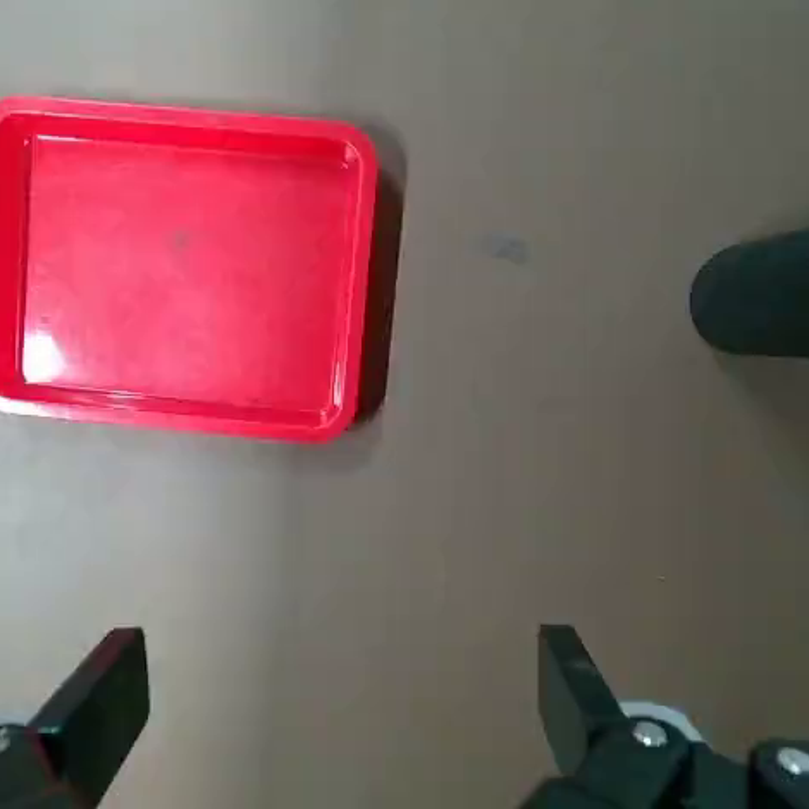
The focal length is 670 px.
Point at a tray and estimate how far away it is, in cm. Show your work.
Location: (172, 257)
Endpoints: (155, 423), (181, 110)
Span in the image = sqrt((181 - 155)^2 + (423 - 110)^2) = 314 px
True span ≈ 25.9 cm
Depth = focal length * true span / span in the image = 670 * 25.9 / 314 = 55.3 cm
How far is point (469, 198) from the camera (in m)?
0.57
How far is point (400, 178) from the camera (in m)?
0.57
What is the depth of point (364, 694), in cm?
61.7
